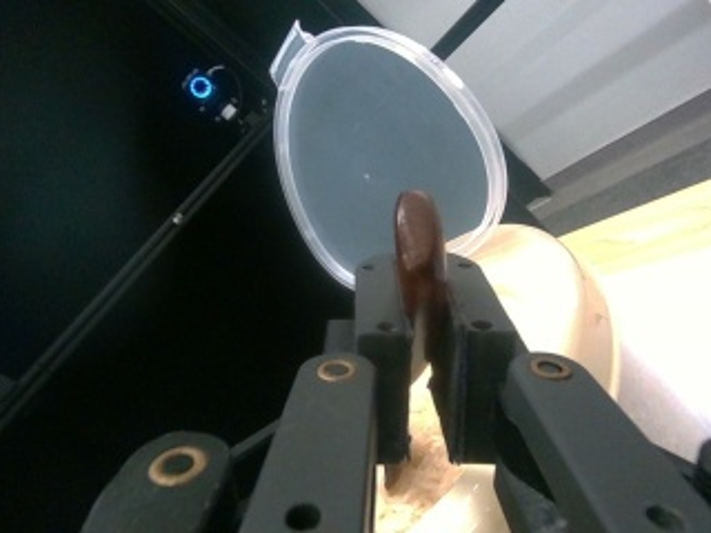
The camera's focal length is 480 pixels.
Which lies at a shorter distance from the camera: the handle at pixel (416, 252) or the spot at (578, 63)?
The handle at pixel (416, 252)
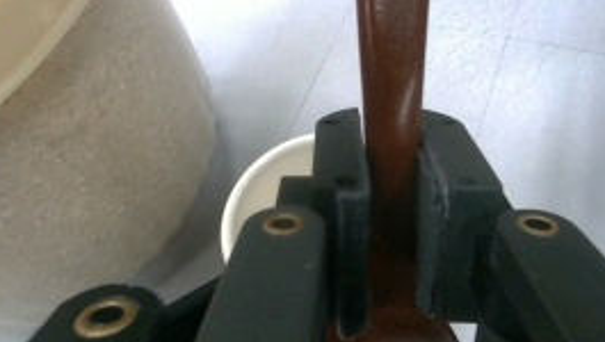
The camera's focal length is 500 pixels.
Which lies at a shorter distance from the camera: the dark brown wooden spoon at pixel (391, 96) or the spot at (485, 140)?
The dark brown wooden spoon at pixel (391, 96)
